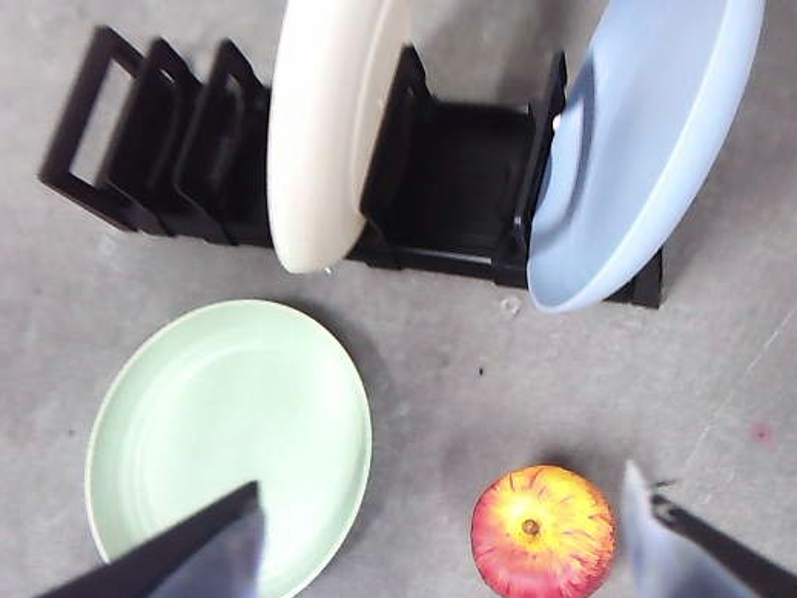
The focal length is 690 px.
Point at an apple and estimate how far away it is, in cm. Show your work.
Pixel: (545, 537)
Edges: (470, 537), (616, 537)
Span in the image = 616 − 470 = 146 px
Actual span ≈ 7.0 cm
Distance = focal length × actual span / span in the image = 690 × 7.0 / 146 = 33.1 cm
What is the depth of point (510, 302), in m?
0.430
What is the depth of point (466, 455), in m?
0.413
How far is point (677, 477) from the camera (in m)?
0.376
